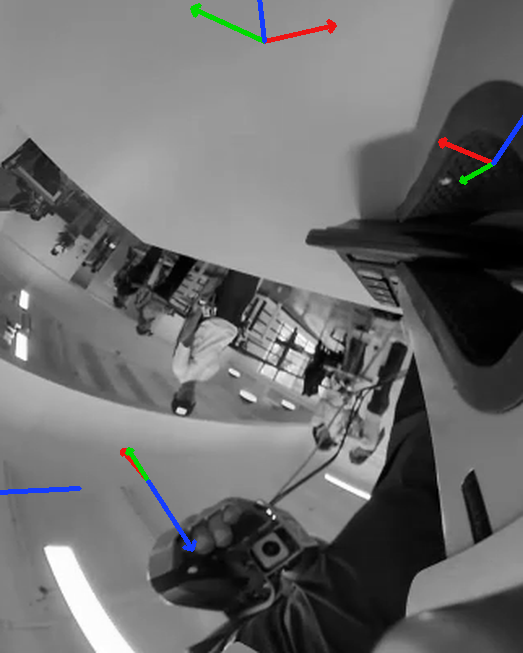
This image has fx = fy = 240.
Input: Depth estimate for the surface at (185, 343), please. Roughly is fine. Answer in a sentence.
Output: The depth is 1.8 metres.
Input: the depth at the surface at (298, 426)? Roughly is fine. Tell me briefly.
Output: Looks like 4.4 metres.
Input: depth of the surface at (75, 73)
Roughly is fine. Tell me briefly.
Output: Depth: 0.1 metres.
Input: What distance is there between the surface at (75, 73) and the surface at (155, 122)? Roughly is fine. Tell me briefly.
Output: Approximately 0.1 metres.
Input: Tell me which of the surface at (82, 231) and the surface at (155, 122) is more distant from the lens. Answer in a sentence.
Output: The surface at (82, 231) sits farther back.
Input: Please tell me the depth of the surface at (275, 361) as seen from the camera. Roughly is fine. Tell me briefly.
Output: 3.8 metres from the camera.
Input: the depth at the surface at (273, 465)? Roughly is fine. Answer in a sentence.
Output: The depth is 4.2 metres.
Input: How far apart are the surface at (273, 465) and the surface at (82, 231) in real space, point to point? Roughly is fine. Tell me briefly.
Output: approx 5.4 metres
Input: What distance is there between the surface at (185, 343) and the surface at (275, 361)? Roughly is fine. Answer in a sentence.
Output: That's roughly 2.2 metres.
